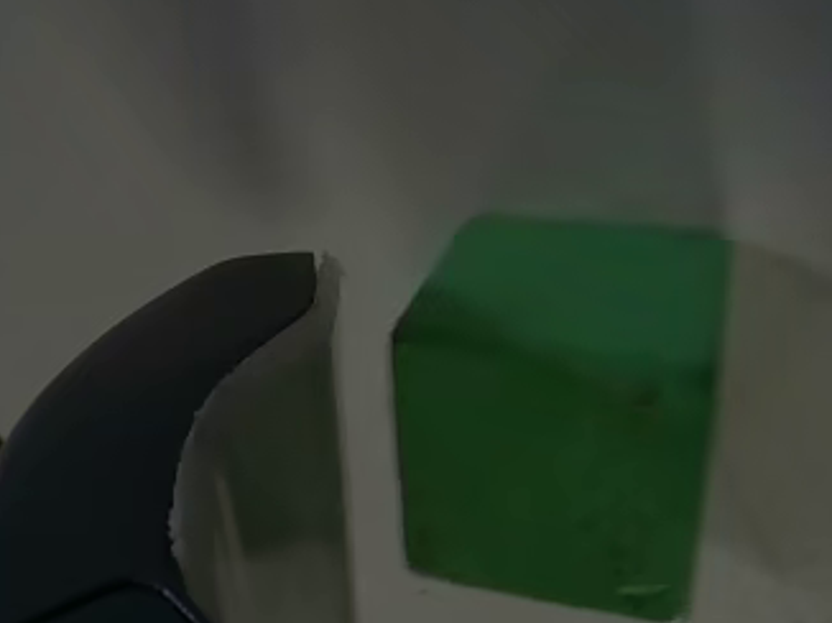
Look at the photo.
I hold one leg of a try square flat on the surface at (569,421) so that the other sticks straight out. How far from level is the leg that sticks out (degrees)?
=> Approximately 85°.
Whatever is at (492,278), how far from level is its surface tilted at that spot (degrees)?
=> Approximately 89°.
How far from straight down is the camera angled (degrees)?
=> Approximately 33°.
